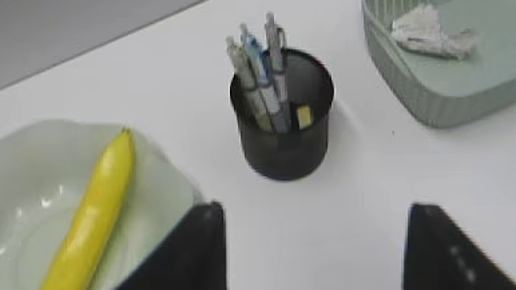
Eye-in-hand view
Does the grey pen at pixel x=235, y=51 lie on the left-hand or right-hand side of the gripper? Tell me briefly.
That's left.

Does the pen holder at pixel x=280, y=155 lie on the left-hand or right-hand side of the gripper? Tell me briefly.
That's left.

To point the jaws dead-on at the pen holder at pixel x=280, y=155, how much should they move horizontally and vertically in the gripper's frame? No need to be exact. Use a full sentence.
It's 21 mm to the left and 185 mm down in the gripper's frame.

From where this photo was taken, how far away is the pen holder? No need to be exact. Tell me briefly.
It's 541 mm away.

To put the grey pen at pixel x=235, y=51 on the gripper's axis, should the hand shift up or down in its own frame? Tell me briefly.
You'd move down.

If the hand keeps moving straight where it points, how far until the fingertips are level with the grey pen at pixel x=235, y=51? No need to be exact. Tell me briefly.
376 mm or so.

